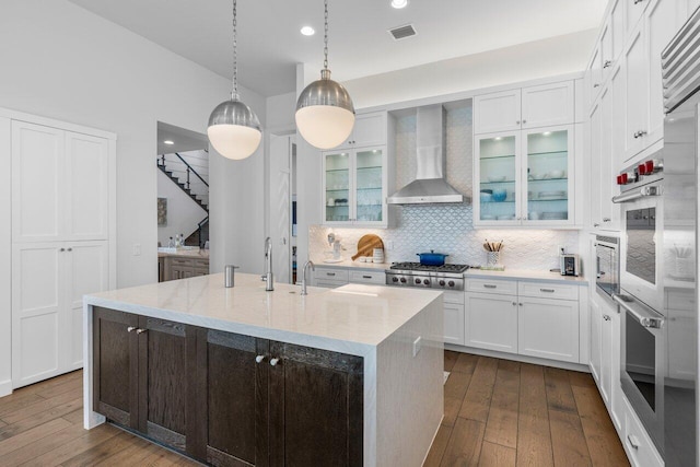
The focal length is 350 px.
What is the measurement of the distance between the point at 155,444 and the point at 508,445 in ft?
7.19

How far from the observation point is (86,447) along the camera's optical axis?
7.04ft

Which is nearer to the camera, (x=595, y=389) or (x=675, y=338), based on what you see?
(x=675, y=338)

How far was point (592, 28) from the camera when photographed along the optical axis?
3.63m

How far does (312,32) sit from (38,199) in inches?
118

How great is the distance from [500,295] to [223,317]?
2.82 meters

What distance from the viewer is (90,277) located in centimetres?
335

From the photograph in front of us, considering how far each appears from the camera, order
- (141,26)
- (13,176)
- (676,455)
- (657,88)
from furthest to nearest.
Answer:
(141,26) → (13,176) → (657,88) → (676,455)

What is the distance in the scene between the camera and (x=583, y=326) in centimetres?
323

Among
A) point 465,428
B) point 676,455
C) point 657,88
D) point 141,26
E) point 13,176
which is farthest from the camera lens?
point 141,26

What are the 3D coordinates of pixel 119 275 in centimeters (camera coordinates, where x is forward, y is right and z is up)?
(372, -242, -44)

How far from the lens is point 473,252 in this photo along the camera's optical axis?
4.25 metres

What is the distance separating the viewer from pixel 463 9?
3289 millimetres

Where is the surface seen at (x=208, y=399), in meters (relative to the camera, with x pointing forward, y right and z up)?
(1.87, -0.75, -0.88)

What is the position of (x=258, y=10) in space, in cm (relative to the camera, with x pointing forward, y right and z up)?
(336, -87, 212)

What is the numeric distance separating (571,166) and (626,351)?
7.08 ft

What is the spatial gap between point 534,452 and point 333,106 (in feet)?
7.81

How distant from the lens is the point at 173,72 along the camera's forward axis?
4258 mm

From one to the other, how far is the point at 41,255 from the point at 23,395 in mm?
1122

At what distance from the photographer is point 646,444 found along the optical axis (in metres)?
1.61

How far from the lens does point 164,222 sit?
32.4 ft

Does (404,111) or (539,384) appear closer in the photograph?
(539,384)
